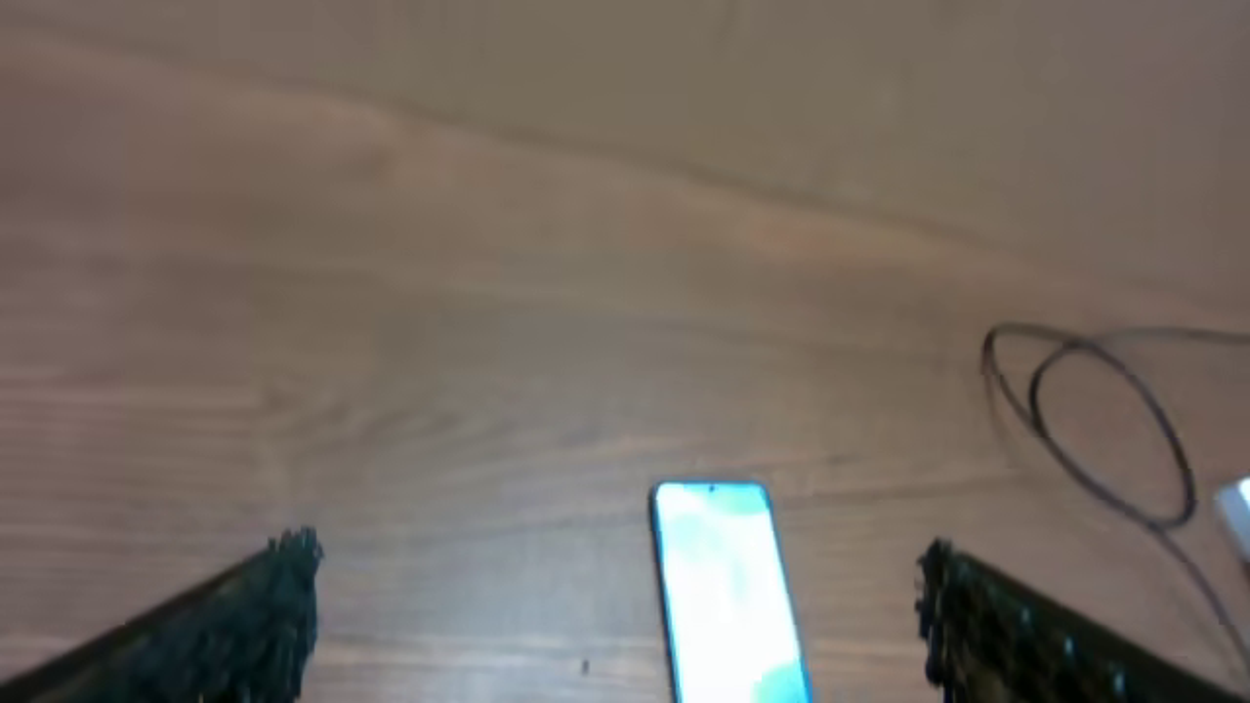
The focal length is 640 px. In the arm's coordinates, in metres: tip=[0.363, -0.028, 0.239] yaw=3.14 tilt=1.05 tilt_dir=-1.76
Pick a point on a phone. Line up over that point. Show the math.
Phone: at (735, 651)
Spot straight below the gripper: (457, 693)
Offset right in the picture ≈ 0.137 m
Offset up in the picture ≈ 0.023 m
Picture right, in the arm's axes = (cos(yaw), sin(yaw)) = (cos(3.14), sin(3.14)) = (-1.000, 0.002)
Picture up, in the arm's axes = (-sin(yaw), cos(yaw)) = (-0.002, -1.000)
Move = offset right × picture right + offset up × picture up = 0.137 × (-1.000, 0.002) + 0.023 × (-0.002, -1.000) = (-0.137, -0.023) m
Goal = tip + move = (0.363, -0.028) + (-0.137, -0.023) = (0.226, -0.051) m
Length of the move = √((-0.137)² + (-0.023)²) = 0.139 m
Lined up already (within 0.02 m)? 0.139 ≥ 0.02, so no
